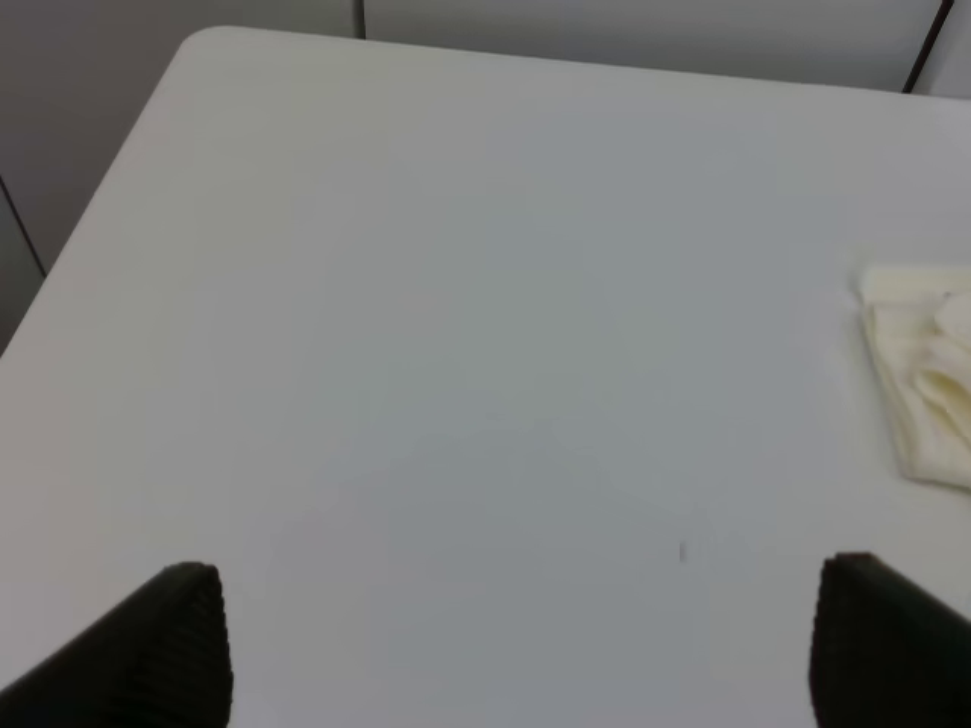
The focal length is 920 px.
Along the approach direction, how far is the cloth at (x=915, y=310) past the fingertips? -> About 14.0 inches along the axis.
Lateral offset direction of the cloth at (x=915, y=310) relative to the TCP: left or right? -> Right, no doubt.
